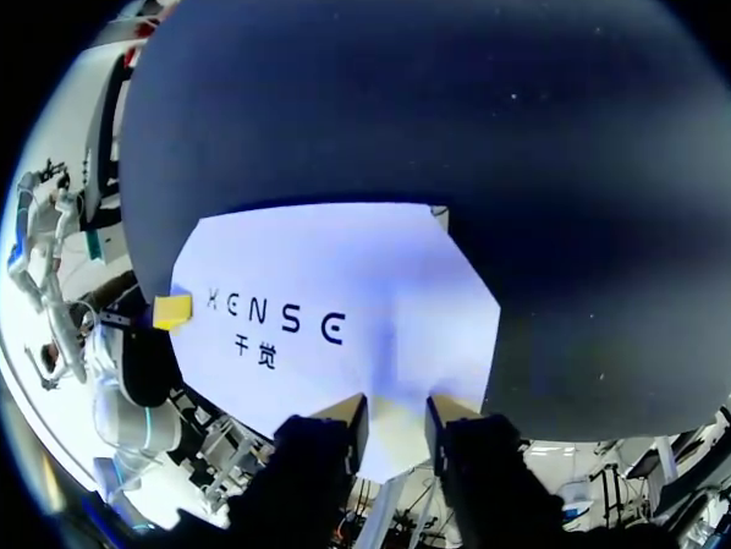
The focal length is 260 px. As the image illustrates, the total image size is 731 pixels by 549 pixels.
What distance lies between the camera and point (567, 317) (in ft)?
0.424

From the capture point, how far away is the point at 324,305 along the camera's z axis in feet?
0.405

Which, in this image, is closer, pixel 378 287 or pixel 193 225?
pixel 378 287

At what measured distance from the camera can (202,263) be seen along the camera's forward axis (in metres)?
0.170

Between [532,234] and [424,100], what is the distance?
10.1cm

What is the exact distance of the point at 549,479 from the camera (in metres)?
1.101

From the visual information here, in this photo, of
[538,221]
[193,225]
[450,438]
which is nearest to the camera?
[450,438]

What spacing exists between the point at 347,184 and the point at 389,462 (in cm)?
17.0

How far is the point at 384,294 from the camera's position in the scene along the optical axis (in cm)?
11.3

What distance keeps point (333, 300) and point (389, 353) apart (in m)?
0.037

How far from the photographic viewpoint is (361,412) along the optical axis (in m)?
0.089

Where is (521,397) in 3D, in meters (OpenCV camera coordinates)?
(0.127, 0.100, 0.164)

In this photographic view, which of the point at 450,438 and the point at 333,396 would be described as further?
the point at 333,396

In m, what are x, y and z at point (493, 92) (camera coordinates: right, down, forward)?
(0.068, -0.107, 0.105)

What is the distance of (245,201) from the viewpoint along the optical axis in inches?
8.09

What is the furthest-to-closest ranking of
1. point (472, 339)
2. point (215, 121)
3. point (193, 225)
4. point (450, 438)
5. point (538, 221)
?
point (193, 225), point (215, 121), point (538, 221), point (472, 339), point (450, 438)

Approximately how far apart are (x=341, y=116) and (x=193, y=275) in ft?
0.533

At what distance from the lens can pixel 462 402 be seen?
9.9cm

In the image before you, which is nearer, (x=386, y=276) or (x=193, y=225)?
(x=386, y=276)

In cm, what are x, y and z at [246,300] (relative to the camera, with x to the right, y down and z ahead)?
(-7.4, 1.4, 14.6)

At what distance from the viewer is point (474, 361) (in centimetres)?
9.9

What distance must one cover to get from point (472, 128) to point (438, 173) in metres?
0.034

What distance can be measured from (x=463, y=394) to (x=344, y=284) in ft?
0.247
